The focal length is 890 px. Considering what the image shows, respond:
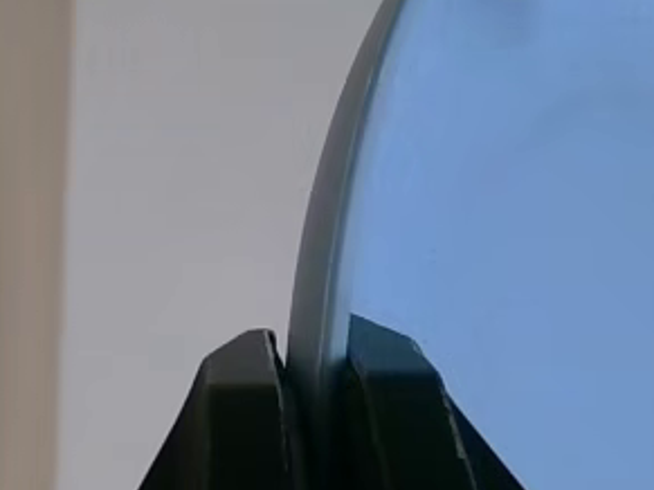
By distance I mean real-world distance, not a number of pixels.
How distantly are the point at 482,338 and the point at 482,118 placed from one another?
3.3 cm

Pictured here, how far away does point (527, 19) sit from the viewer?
14.4 cm

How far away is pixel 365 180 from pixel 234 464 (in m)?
0.03

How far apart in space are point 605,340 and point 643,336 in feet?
0.03

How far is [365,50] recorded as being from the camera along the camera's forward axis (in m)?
0.10

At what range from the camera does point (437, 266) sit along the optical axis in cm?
12.8

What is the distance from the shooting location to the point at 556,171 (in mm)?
149

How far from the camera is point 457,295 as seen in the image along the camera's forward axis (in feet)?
0.43

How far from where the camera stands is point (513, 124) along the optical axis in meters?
0.14

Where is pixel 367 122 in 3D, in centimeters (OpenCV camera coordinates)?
(0.4, -1.2, 9.1)

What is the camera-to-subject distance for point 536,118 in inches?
5.77

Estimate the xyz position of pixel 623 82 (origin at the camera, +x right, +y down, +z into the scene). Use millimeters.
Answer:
(50, -28, 162)

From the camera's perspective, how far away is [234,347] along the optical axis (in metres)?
0.09

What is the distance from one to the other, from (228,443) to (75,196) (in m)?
0.61

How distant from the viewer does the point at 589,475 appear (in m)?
0.14

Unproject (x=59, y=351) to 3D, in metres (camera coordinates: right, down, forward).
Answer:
(-0.192, 0.077, 0.617)
